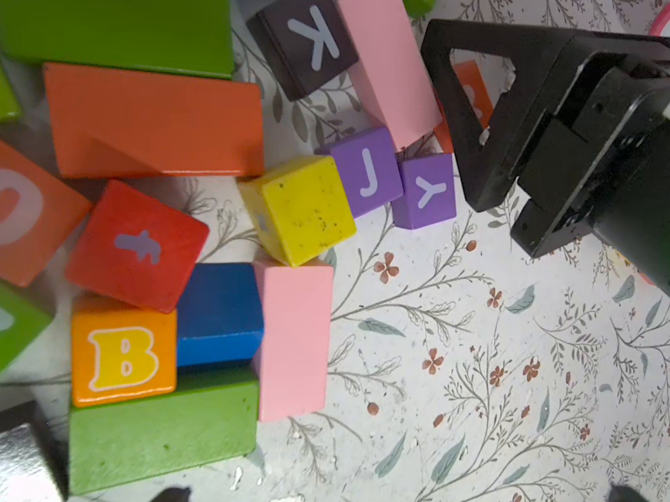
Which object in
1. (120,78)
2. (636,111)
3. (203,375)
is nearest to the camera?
(636,111)

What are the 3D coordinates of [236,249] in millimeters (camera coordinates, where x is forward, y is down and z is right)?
(180, 0, -37)

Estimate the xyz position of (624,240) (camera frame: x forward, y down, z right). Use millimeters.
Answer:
(135, -4, 100)

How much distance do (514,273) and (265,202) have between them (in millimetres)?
171

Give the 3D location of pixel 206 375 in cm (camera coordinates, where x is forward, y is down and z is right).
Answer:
(17.0, 4.4, -4.6)

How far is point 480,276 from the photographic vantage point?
24.3 cm

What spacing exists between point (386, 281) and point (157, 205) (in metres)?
0.110

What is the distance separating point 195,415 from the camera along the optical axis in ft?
0.547

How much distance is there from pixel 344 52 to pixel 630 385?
370mm

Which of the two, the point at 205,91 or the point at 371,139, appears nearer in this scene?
the point at 205,91

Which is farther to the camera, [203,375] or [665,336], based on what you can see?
[665,336]

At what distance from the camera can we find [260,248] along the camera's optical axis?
0.183m

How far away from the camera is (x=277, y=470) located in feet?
0.667

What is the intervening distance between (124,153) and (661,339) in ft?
1.462

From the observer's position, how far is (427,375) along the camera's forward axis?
23.7 cm

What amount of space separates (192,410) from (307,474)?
7.5 cm

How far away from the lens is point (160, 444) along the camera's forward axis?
6.42 inches

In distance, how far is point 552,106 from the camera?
12.9 centimetres

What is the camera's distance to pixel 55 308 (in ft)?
0.518

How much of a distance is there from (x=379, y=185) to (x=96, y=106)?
0.099 m

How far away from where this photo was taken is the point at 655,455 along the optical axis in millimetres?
404

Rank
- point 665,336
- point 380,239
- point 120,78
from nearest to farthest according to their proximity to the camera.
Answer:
point 120,78
point 380,239
point 665,336

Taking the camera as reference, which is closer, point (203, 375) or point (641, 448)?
point (203, 375)
